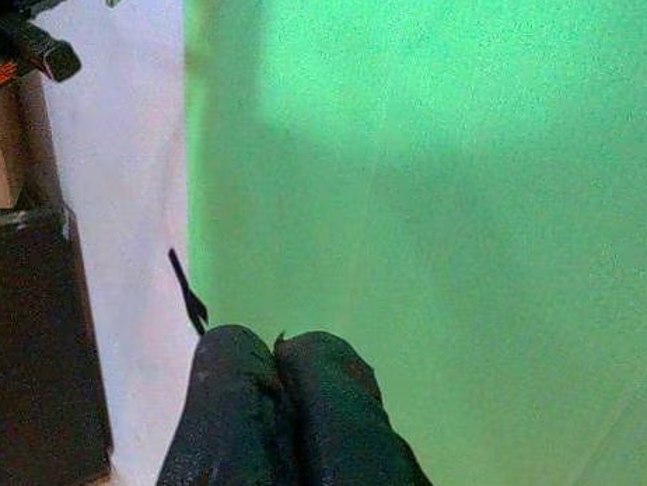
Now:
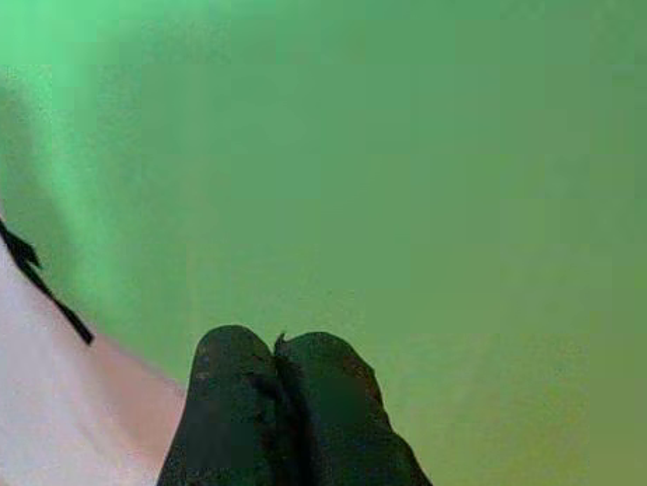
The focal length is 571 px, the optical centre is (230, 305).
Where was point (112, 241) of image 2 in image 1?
[270, 323]
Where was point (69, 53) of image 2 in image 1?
[270, 178]
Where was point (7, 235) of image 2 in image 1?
[187, 292]
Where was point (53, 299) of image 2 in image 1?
hidden
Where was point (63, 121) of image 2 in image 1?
[253, 223]
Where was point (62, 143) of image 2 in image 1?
[248, 238]
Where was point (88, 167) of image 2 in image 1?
[265, 262]
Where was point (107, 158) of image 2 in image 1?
[281, 260]
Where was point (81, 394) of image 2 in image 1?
hidden
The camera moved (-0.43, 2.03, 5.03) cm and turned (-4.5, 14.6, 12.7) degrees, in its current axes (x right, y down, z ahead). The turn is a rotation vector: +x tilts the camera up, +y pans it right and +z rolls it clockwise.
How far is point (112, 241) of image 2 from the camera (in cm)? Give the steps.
Same point in image 1: (270, 323)
Lens distortion: small
Corrected for the turn = (270, 323) rotated by (4.5, -14.6, -12.7) degrees = (122, 285)
Parallax in y = 285 - 241 = 44 px
Pixels from centre = 285 - 305 = -20 px
Depth = (focal length · move down - pixels from centre · move ahead) / parallax = (571 · 2.03 - (-20) · 5.03) / 44 = (1159.13 - (-100.6)) / 44 = 1259.73 / 44 = 28.6 cm
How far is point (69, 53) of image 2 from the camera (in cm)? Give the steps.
Same point in image 1: (270, 178)
Lens distortion: small
Corrected for the turn = (270, 178) rotated by (4.5, -14.6, -12.7) degrees = (88, 137)
Parallax in y = 137 - 53 = 84 px
Pixels from centre = 137 - 305 = -168 px
Depth = (focal length · move down - pixels from centre · move ahead) / parallax = (571 · 2.03 - (-168) · 5.03) / 84 = (1159.13 - (-845.04)) / 84 = 2004.17 / 84 = 23.9 cm
